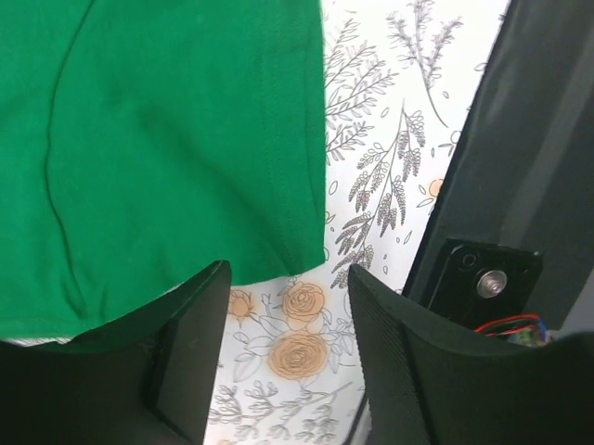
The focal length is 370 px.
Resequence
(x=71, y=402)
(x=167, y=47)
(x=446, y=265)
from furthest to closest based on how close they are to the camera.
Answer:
(x=446, y=265) → (x=167, y=47) → (x=71, y=402)

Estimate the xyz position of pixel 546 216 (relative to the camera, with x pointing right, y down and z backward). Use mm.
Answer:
(160, -6, -225)

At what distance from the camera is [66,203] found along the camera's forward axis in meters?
0.179

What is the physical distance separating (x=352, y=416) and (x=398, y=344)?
0.220 metres

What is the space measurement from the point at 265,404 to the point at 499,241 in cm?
18.8

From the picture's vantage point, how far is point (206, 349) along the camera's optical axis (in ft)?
0.363

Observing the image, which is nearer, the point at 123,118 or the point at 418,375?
the point at 418,375

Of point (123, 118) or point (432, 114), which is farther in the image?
point (432, 114)

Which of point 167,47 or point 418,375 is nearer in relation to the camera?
point 418,375

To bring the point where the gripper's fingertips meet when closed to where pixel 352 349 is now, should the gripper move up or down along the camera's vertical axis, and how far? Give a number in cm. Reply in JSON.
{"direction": "down", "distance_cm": 6.4}

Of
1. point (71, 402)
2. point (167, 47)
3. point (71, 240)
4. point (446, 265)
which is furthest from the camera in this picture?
point (446, 265)

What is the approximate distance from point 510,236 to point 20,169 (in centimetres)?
27.4

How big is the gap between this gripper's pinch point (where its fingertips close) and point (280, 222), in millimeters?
53

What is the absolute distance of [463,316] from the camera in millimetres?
240

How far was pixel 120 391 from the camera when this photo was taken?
5.6cm

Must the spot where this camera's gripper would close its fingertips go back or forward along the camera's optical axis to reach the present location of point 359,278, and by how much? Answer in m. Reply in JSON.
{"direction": "back", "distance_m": 0.027}

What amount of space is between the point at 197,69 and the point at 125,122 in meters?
0.042

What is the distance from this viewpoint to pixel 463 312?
0.239 m

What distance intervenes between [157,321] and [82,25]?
141mm

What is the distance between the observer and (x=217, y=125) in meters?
0.177

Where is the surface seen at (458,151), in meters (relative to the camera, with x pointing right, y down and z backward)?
(0.094, -0.041, -0.201)

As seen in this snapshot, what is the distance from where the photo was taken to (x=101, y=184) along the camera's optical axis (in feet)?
0.581

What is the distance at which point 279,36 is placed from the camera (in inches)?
6.59

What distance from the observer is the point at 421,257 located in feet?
0.735

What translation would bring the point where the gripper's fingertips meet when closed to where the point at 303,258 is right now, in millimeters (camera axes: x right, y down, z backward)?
(10, 1, -61)

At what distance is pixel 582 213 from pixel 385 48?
16.7 cm

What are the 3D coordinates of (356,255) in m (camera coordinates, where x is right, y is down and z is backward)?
(0.040, 0.018, -0.216)
